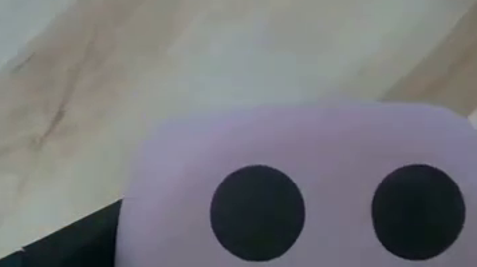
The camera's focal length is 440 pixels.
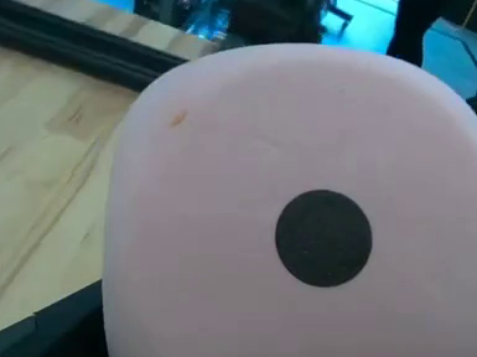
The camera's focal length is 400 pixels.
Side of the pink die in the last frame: right.
